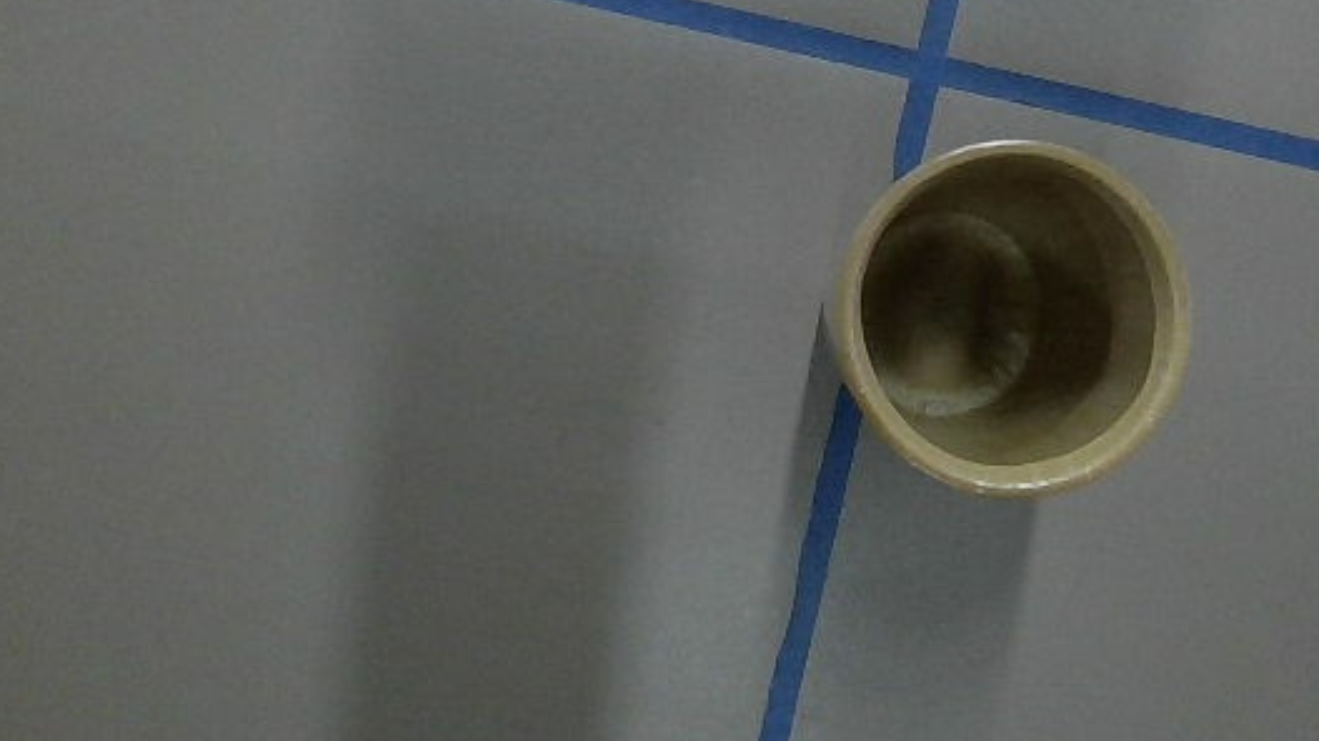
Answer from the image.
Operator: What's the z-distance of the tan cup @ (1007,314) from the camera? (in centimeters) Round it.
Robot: 38 centimeters
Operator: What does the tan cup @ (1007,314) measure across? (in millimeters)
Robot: 93 millimeters
